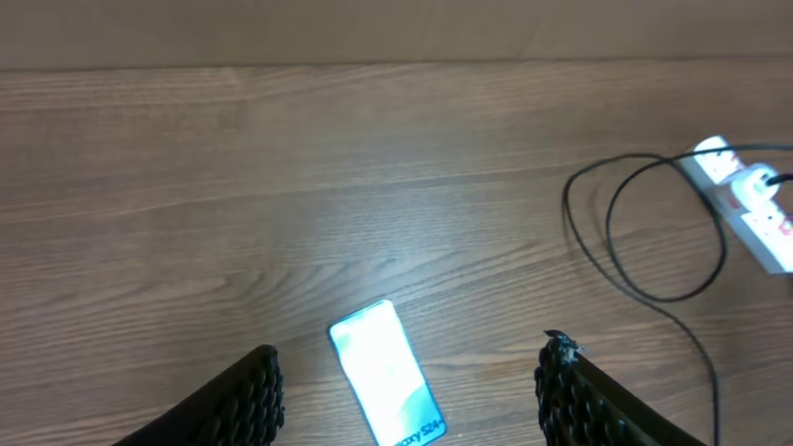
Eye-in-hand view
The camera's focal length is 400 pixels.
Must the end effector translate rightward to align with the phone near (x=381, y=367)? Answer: no
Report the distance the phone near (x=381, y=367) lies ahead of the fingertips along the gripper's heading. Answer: approximately 25cm
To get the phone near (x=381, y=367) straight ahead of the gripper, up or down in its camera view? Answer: down
